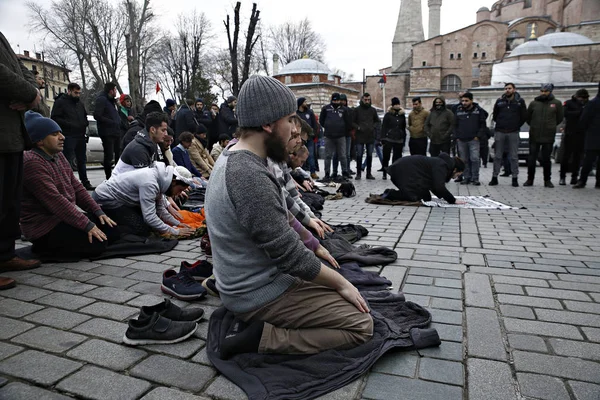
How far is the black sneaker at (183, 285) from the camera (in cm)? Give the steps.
Opposite edges: (161, 280), (206, 293)
Actual size parallel to the image plane ≈ 35.2 cm
Apparent size = √((206 − 161)² + (293 − 280)²) = 47 px
Focal length ≈ 450 px
Depth = focal length × actual size / apparent size = 450 × 35.2 / 47 = 337.0 cm
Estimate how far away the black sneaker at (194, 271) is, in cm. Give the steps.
Opposite edges: (179, 270), (212, 270)
Actual size parallel to the image plane ≈ 27.4 cm
Apparent size = 212 − 179 = 33 px
Depth = focal length × actual size / apparent size = 450 × 27.4 / 33 = 373.6 cm
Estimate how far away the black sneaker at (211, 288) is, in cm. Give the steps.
Opposite edges: (210, 276), (215, 296)
Actual size parallel to the image plane ≈ 15.4 cm
Apparent size = √((215 − 210)² + (296 − 276)²) = 21 px
Depth = focal length × actual size / apparent size = 450 × 15.4 / 21 = 330.0 cm
